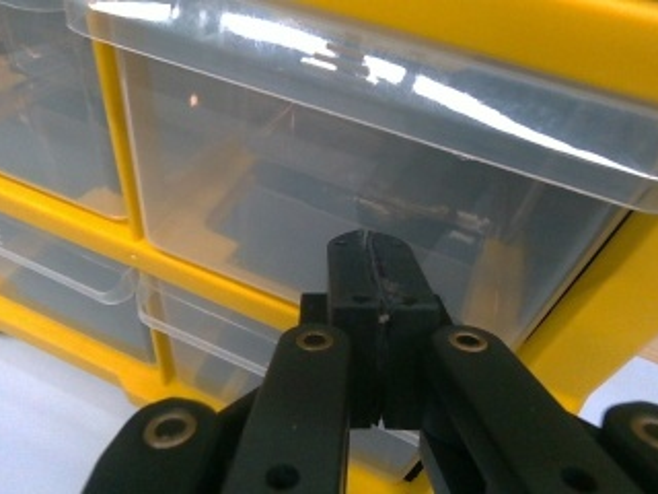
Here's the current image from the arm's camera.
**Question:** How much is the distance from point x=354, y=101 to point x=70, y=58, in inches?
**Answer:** 2.4

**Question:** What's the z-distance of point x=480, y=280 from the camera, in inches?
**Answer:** 3.5

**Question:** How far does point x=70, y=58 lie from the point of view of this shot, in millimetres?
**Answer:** 92

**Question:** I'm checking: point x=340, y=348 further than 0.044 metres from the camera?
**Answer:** Yes

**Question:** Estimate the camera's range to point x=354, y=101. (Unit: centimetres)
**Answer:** 8.2

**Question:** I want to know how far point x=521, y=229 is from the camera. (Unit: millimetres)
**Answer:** 78

